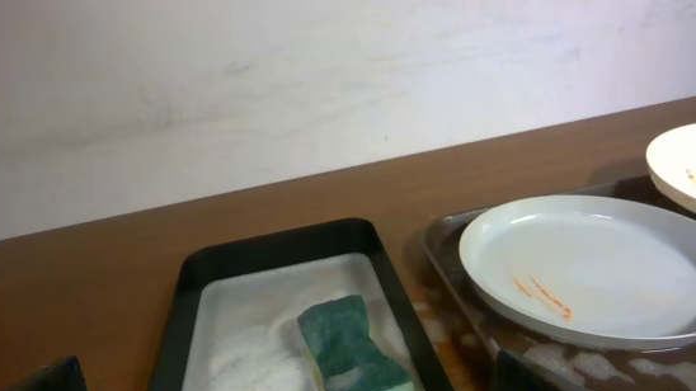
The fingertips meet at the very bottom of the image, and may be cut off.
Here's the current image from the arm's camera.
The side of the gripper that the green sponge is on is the right.
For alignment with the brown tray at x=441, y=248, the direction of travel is right.
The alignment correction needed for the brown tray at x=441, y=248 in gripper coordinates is 0.146 meters to the right and 0.121 meters down.
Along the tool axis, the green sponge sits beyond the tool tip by 0.129 meters.
